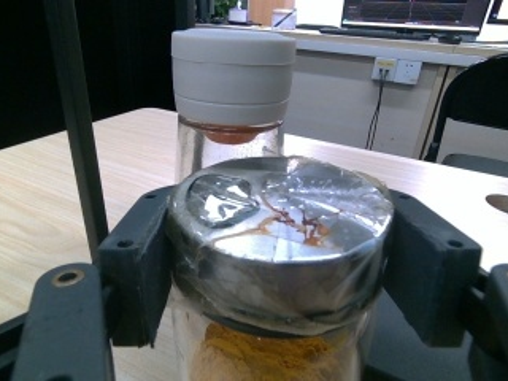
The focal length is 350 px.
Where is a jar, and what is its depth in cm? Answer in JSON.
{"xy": [230, 64], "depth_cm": 13.3}
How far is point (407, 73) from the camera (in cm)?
132.5
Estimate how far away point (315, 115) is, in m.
1.560
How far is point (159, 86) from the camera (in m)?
1.442
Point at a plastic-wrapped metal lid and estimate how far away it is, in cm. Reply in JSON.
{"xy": [280, 219], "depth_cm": 7.5}
